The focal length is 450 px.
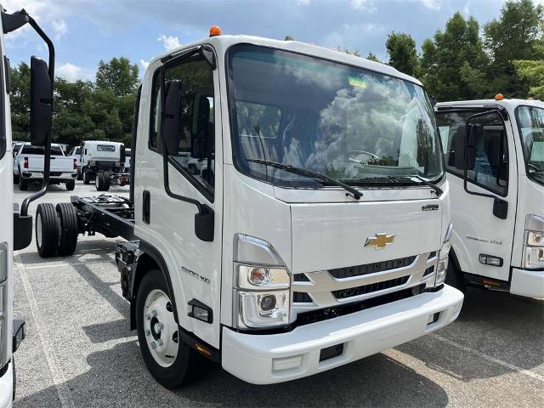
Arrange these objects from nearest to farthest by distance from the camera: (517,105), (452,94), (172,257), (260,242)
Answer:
(260,242)
(172,257)
(517,105)
(452,94)

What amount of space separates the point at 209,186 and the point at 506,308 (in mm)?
4506

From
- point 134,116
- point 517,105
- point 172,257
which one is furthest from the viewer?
point 517,105

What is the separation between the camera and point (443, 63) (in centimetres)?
2766

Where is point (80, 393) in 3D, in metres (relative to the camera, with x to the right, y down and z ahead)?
(-1.38, 1.36, 3.22)

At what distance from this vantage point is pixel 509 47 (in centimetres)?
2659

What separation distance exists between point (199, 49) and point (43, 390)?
2641mm

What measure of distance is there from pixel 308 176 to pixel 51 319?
11.3 ft

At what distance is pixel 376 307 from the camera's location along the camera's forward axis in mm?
3023

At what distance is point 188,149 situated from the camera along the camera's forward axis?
2.89 m

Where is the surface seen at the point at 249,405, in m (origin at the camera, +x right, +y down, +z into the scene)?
(-0.16, 1.40, 3.10)

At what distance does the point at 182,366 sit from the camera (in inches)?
122

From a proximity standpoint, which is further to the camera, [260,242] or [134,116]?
[134,116]

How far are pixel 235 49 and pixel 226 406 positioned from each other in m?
2.35

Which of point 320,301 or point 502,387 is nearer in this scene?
point 320,301

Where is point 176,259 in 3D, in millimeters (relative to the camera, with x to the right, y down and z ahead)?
(-653, 380, 3049)

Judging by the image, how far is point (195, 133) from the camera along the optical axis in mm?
2820

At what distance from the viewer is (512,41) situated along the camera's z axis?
26.7 m

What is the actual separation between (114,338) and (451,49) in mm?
29027

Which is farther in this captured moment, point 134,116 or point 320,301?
point 134,116

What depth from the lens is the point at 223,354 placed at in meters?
2.55

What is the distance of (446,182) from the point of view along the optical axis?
364cm

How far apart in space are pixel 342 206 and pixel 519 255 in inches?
109
